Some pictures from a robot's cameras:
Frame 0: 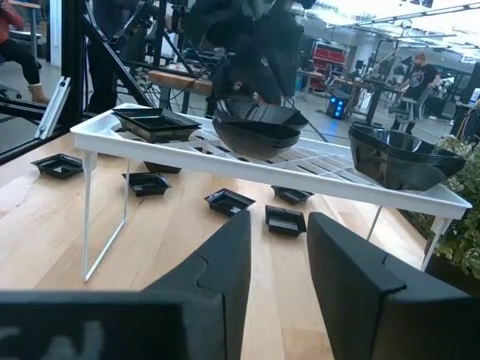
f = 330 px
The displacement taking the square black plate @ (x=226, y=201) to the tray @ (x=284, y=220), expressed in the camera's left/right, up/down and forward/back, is 3.5 in right, 1.1 in down and 0.7 in back.
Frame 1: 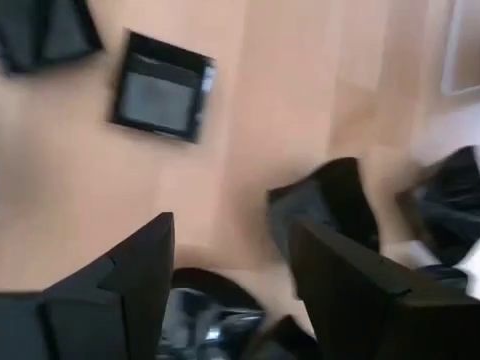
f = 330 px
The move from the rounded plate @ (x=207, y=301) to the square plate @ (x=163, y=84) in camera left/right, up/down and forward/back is 1.1 in left, 5.6 in up and 0.0 in back.
